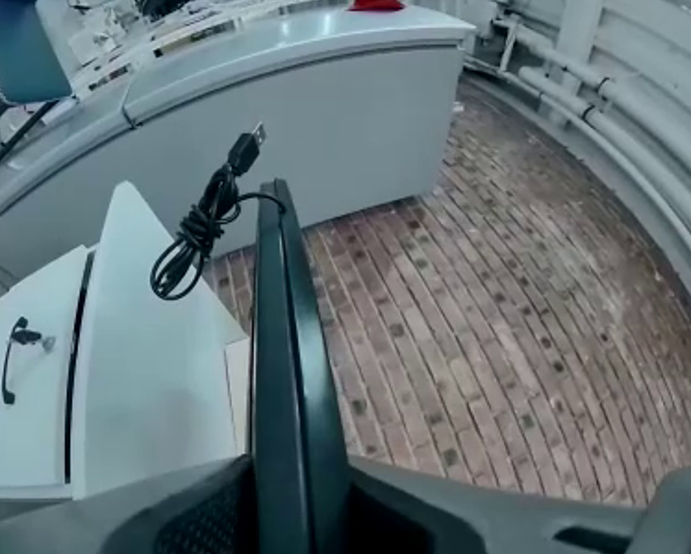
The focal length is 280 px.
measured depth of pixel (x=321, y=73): 23.5 inches.
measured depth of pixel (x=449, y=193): 45.6 inches.
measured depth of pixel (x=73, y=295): 9.5 inches.
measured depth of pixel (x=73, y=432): 4.3 inches.
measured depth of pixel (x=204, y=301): 18.1 inches.
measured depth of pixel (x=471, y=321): 33.0 inches.
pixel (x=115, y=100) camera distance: 19.3 inches.
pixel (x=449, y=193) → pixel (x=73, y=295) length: 48.8 inches.
